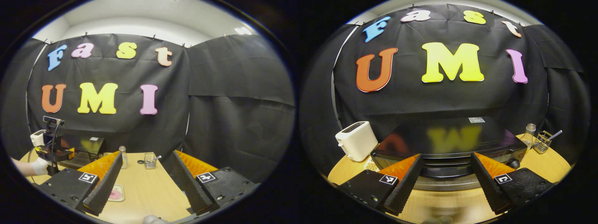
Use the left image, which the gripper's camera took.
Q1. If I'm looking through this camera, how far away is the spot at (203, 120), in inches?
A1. 32.4 in

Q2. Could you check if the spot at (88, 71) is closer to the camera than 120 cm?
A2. Yes

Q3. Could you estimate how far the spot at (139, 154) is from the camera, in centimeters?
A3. 73.9 cm

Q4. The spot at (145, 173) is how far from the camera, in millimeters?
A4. 497 mm

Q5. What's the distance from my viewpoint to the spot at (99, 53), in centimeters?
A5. 72.3 cm

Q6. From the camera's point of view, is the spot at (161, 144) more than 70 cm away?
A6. Yes

